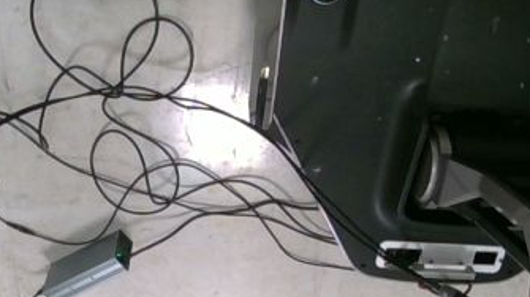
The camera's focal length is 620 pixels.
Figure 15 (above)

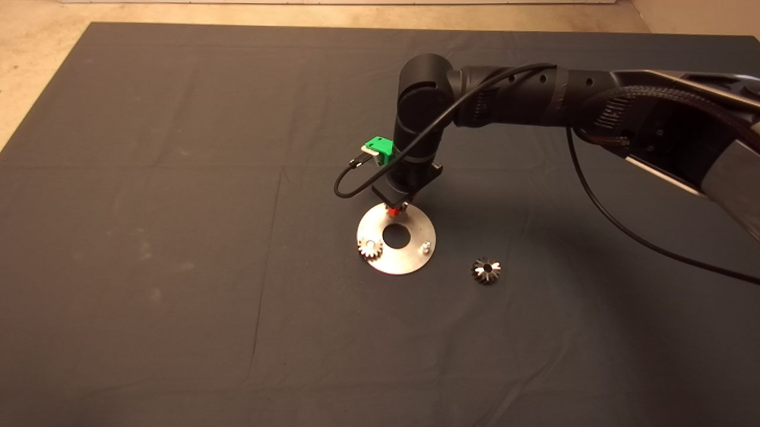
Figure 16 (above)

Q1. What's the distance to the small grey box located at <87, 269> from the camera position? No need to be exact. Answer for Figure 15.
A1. 134 centimeters

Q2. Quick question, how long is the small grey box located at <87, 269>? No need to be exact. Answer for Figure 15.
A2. 23 centimeters

